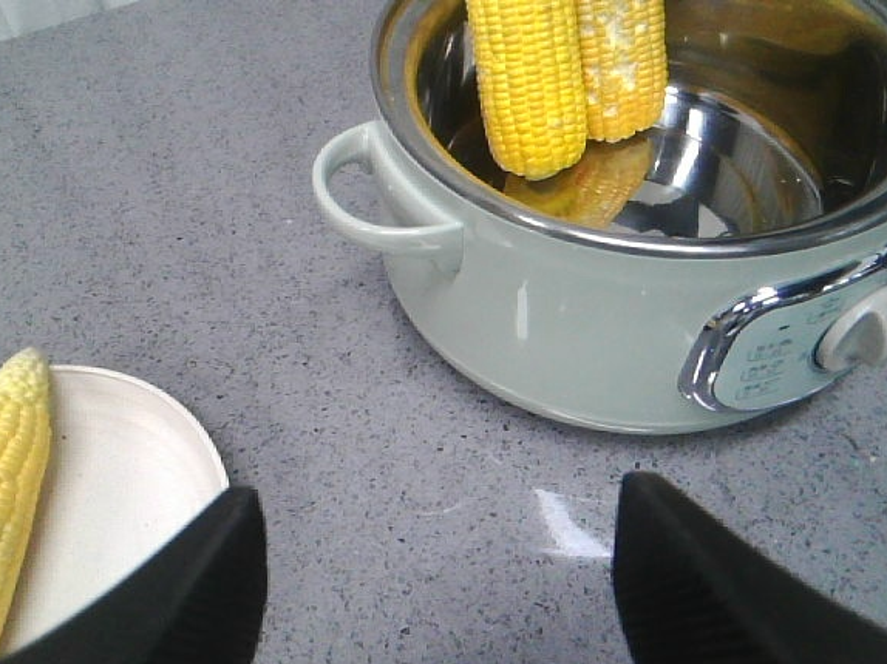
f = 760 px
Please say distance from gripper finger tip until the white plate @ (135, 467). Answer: 26.6 centimeters
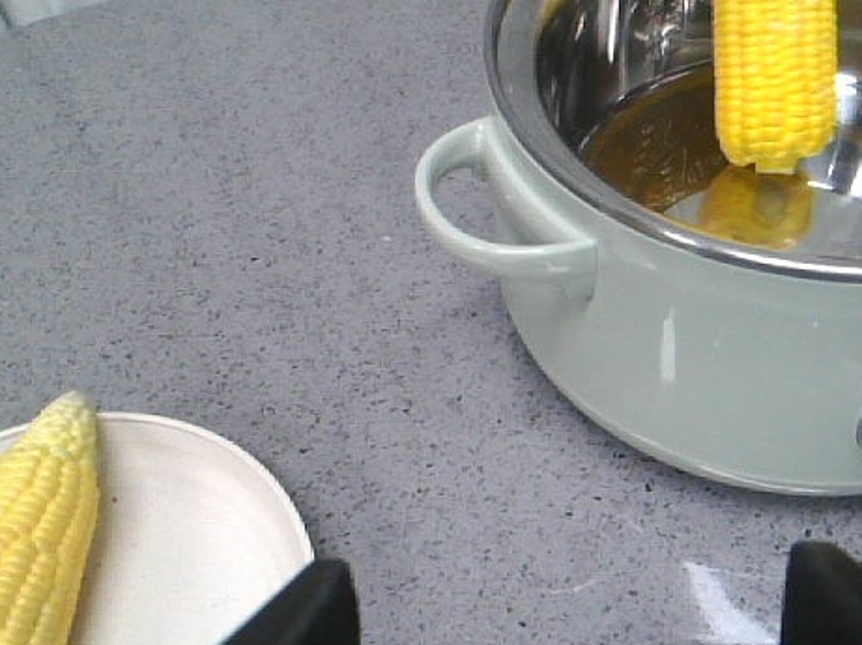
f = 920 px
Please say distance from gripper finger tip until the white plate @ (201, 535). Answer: 26.6 centimeters
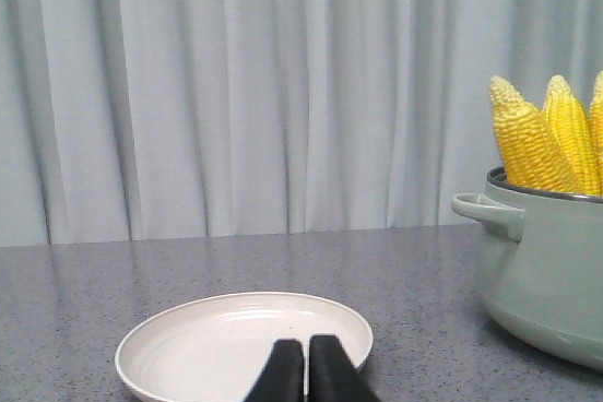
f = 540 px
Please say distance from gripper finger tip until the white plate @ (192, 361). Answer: 32.8 centimeters
